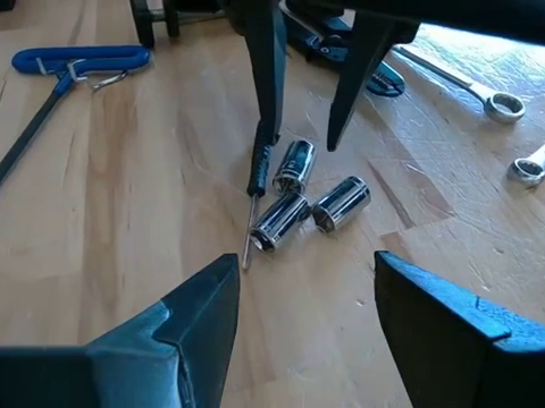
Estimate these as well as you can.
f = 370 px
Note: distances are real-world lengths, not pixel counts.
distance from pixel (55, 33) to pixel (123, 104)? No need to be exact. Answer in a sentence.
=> That's roughly 0.14 m.
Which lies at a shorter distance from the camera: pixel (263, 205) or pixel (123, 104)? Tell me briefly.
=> Pixel (263, 205).
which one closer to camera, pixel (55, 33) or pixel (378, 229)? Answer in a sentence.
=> Pixel (378, 229) is closer.
